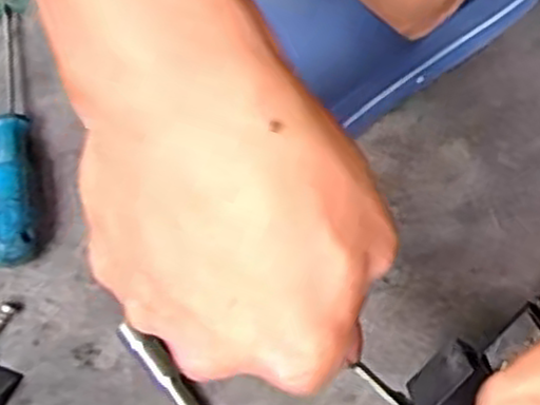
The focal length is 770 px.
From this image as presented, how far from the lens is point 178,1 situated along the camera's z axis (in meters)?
0.209

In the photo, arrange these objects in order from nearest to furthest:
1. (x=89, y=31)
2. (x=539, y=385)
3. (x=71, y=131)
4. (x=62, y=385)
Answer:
1. (x=89, y=31)
2. (x=539, y=385)
3. (x=62, y=385)
4. (x=71, y=131)

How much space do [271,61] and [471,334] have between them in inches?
8.80

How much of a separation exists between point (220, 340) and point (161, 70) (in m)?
0.079

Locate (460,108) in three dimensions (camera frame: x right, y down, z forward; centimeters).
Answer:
(11.4, -5.7, 45.4)

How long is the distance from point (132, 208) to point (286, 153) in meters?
0.049

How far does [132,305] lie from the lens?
25.0 centimetres

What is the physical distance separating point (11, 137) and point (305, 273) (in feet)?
1.005

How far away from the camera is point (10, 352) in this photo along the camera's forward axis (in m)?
0.442

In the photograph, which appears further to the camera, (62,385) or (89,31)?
(62,385)

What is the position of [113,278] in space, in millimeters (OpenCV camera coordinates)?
(-46, 23, 253)

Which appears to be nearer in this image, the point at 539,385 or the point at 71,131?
the point at 539,385

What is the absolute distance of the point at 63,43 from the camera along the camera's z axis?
23.2 centimetres

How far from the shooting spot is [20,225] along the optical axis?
451 millimetres

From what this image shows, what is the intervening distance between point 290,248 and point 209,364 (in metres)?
0.045

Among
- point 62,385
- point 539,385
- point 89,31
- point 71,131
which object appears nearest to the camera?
point 89,31

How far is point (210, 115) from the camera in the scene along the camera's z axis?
0.693 ft

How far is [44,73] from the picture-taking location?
537 millimetres

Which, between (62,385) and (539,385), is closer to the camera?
(539,385)

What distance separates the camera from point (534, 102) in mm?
443

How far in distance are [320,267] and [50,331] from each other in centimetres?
25.2

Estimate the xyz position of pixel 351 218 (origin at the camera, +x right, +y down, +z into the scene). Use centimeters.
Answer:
(2.5, 0.5, 23.3)

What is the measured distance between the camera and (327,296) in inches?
9.07
